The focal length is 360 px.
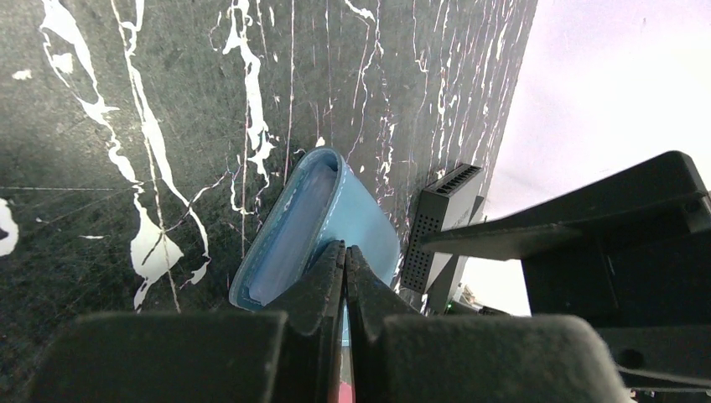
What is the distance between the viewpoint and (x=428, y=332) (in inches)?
1.27

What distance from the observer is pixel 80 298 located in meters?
0.086

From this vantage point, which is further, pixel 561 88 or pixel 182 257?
pixel 561 88

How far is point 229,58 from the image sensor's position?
10.2 centimetres

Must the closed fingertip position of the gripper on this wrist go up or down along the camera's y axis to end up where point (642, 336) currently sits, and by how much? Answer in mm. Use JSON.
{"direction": "down", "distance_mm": 36}

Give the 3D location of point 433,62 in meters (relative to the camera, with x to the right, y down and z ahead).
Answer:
(0.057, -0.096, 0.245)

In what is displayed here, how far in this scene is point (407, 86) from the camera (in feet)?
0.719

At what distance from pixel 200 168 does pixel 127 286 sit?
0.037 metres

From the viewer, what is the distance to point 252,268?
0.136 meters

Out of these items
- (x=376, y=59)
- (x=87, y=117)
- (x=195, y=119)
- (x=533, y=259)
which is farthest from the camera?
(x=533, y=259)

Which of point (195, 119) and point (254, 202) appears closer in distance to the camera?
point (195, 119)

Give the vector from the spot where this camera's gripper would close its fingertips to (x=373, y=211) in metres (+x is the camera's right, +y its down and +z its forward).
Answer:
(0.014, -0.014, 0.024)

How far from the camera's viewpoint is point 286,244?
13.9cm

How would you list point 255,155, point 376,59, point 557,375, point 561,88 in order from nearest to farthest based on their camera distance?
1. point 557,375
2. point 255,155
3. point 376,59
4. point 561,88

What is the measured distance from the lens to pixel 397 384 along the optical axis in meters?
0.029

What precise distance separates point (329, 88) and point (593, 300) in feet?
0.543

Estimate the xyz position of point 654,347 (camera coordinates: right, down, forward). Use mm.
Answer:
(122, 57, 143)

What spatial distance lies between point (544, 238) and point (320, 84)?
0.441ft

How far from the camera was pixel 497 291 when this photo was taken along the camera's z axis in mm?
954

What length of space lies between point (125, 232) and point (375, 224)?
0.367 ft

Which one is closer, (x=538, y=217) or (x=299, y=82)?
(x=299, y=82)

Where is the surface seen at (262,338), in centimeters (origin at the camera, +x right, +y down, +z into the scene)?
(-0.8, 1.2, 3.2)

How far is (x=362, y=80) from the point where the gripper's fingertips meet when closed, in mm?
80

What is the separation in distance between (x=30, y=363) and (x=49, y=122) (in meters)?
0.055

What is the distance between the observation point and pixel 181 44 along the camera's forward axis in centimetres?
8.8

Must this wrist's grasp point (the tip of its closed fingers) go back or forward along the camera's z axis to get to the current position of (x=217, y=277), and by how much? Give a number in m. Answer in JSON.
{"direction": "back", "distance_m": 0.023}

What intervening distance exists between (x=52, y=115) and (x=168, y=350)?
0.213ft
